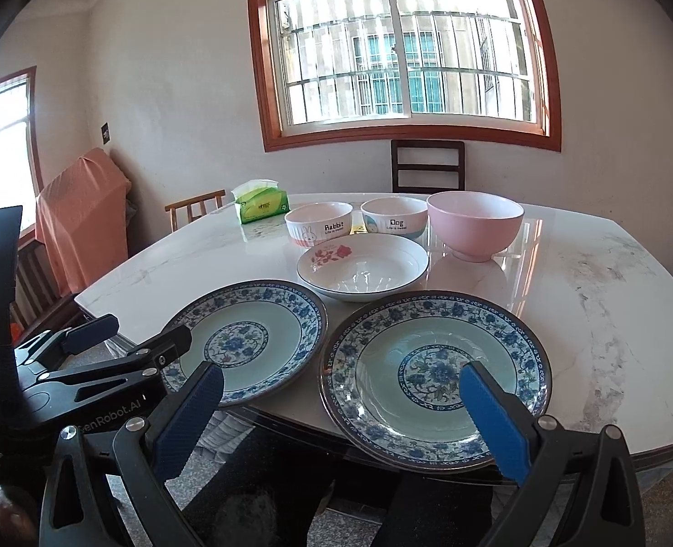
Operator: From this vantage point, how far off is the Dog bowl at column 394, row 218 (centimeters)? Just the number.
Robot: 40.5
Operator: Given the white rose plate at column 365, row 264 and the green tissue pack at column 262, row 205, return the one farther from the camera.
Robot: green tissue pack
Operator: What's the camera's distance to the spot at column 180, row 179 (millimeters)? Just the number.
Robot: 1725
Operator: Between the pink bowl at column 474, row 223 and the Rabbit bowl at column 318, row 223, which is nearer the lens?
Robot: pink bowl
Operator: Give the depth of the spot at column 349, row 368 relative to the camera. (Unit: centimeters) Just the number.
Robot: 22.6
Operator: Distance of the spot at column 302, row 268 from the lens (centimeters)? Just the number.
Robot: 36.7
